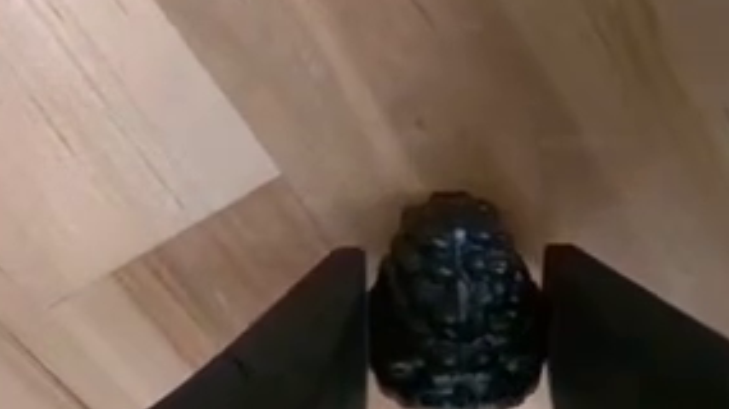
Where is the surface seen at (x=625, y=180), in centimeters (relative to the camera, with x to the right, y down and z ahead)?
(3.6, -0.3, 11.3)

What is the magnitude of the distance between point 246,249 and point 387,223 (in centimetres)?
2.2

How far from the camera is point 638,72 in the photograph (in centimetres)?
10.5

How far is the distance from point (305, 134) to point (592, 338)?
0.160 feet

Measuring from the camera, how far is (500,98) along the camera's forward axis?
0.354ft

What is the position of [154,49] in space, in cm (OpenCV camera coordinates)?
(-2.8, -2.1, 10.9)

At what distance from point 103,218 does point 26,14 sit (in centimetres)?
3.1

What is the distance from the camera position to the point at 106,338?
13.5 centimetres

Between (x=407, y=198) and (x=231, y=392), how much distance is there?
0.052 metres

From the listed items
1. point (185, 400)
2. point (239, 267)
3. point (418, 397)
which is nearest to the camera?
point (185, 400)

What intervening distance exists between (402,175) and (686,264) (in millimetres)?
43

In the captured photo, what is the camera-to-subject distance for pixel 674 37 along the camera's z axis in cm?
10.2

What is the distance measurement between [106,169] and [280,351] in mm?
54

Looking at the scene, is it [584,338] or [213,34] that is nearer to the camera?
[584,338]

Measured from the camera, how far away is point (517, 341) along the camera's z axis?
10.1 centimetres

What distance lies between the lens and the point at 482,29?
104mm

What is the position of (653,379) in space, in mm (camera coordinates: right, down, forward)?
(25, 15, 71)

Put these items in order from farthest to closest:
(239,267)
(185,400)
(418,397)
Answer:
(239,267), (418,397), (185,400)

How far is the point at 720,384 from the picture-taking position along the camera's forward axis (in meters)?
0.068

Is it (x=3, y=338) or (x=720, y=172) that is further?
(x=3, y=338)

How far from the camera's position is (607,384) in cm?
8.1

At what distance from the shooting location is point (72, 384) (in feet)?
0.462
